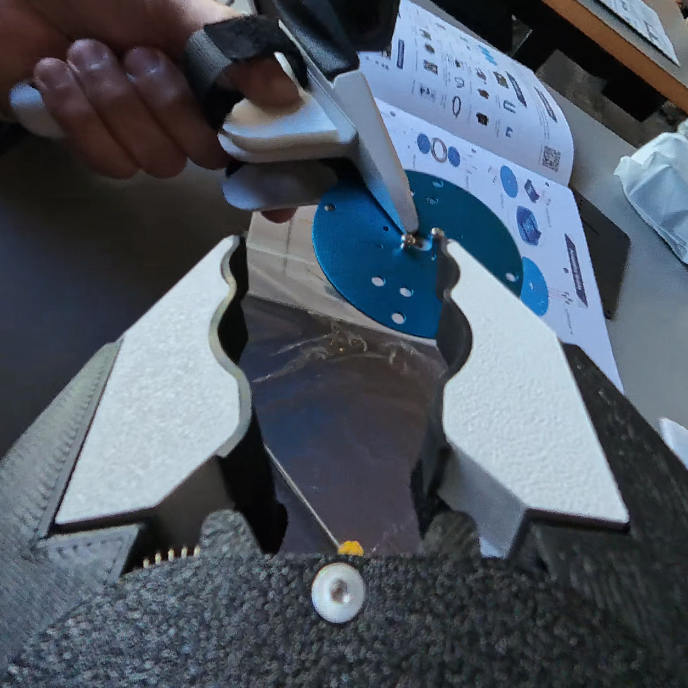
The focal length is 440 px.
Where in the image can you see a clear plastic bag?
[333,388]

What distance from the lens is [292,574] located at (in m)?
0.06

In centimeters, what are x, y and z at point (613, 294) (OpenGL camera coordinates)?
(23.2, 4.6, -37.4)

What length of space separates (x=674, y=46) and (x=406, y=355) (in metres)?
1.12

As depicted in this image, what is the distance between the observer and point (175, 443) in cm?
7.4

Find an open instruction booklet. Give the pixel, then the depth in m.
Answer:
[476,114], 0.373 m

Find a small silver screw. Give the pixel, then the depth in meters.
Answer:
(413, 242), 0.154 meters

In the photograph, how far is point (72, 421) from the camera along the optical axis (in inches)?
3.05

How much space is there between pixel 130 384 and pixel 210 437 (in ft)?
0.07

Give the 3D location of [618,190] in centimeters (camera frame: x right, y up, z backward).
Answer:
(30.3, 17.2, -46.5)

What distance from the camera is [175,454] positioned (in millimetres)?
72

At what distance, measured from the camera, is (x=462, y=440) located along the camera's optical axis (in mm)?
74

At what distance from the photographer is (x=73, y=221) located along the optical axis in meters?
0.20

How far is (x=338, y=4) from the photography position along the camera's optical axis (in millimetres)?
218

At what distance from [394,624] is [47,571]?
0.04 meters

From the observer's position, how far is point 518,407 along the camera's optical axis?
79 millimetres

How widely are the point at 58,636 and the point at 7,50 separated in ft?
0.67

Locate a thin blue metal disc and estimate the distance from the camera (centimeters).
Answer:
(390, 269), 15.0 centimeters
